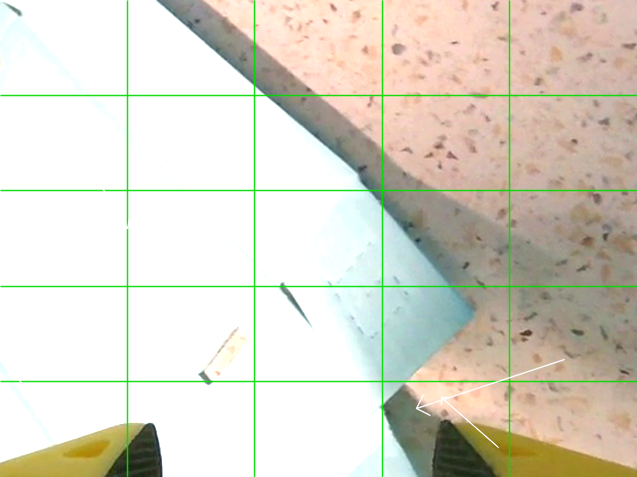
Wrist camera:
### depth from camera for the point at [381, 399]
5.4 inches.

